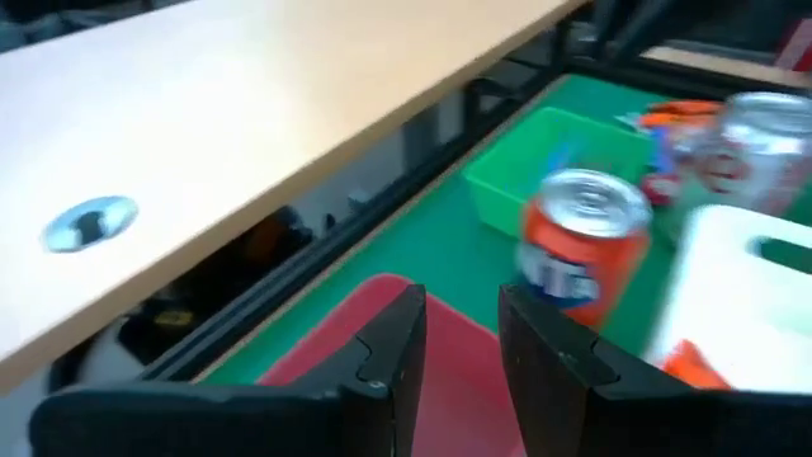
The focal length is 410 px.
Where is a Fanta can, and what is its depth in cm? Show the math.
Position in the image: (588, 215)
Edge pixels: (526, 208), (633, 269)
Size in pixels = sqrt((633 - 526)**2 + (269 - 208)**2) = 123 px
True size ~ 6.5 cm
Distance from the camera = focal length * true size / size in pixels = 410 * 6.5 / 123 = 21.7 cm
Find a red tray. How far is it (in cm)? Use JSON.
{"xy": [466, 419], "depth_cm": 26.1}
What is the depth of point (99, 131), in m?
0.507
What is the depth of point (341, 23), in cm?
75.8
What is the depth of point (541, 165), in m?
0.440
